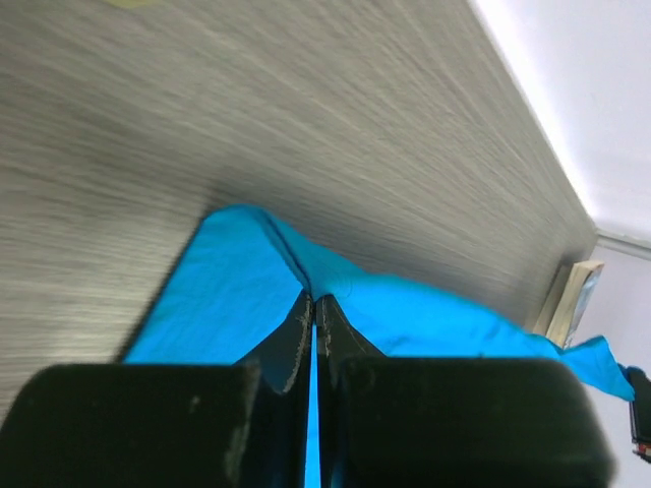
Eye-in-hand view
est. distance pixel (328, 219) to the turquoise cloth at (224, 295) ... 0.075 m.
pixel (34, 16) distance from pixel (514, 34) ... 0.294 m.
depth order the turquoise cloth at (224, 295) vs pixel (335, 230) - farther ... Pixel (335, 230).
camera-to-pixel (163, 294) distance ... 0.177 m.
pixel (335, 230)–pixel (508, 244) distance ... 0.284 m.
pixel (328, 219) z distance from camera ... 0.235 m.
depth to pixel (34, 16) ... 0.119 m.
